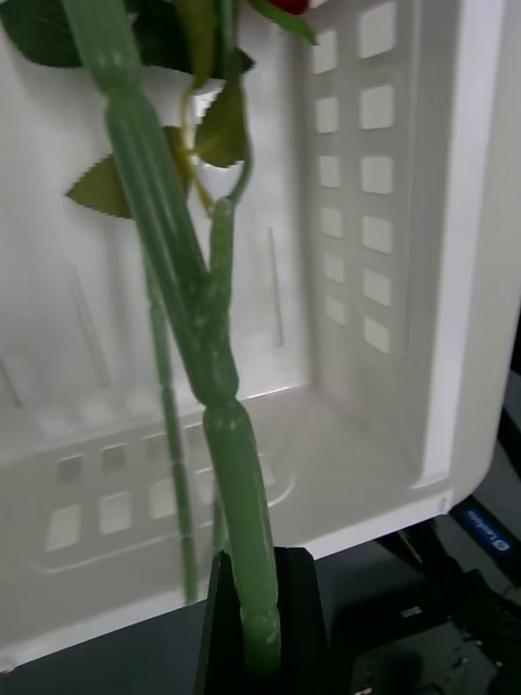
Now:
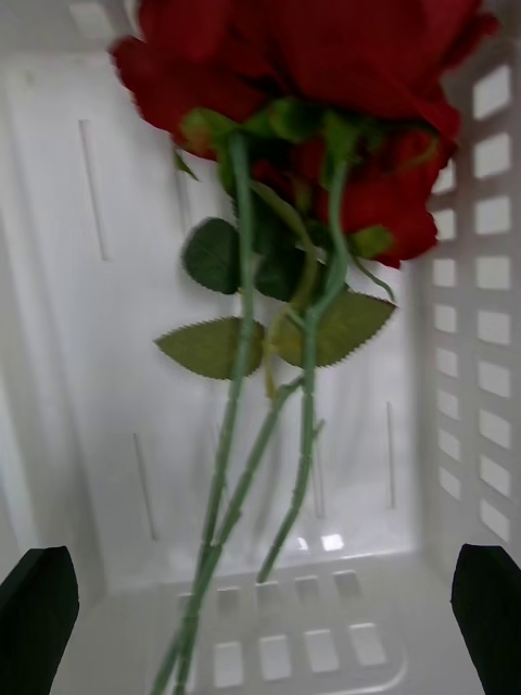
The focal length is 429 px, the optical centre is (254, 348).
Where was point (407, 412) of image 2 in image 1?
[291, 238]
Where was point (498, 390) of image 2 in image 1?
[381, 187]
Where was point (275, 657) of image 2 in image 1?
[164, 498]
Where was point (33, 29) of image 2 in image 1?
out of view
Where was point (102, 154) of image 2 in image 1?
out of view
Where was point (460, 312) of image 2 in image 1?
[342, 100]
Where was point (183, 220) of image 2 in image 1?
out of view
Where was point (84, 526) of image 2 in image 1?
out of view
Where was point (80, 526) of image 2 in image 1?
out of view
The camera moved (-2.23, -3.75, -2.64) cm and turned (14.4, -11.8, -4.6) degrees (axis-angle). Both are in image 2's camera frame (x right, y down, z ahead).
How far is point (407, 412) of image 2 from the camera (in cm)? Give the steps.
Match in image 1: (291, 238)
Lens distortion: small
Without the rotation = (291, 238) rotated by (-14.4, 11.8, 4.6) degrees = (385, 353)
Disparity in y = 353 - 412 = -59 px
Pixels from centre = 353 - 348 = 5 px
Depth = (focal length * move down - pixels from centre * move ahead) / disparity = (429 * (-3.75) - 5 * (-2.64)) / (-59) = (-1608.75 - (-13.2)) / (-59) = -1595.55 / (-59) = 27.0 cm
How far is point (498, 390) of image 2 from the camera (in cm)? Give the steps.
Match in image 1: (381, 187)
Lens distortion: small
Without the rotation = (381, 187) rotated by (-14.4, 11.8, 4.6) degrees = (483, 308)
Disparity in y = 308 - 390 = -82 px
Pixels from centre = 308 - 348 = -40 px
Depth = (focal length * move down - pixels from centre * move ahead) / disparity = (429 * (-3.75) - (-40) * (-2.64)) / (-82) = (-1608.75 - 105.6) / (-82) = -1714.35 / (-82) = 20.9 cm
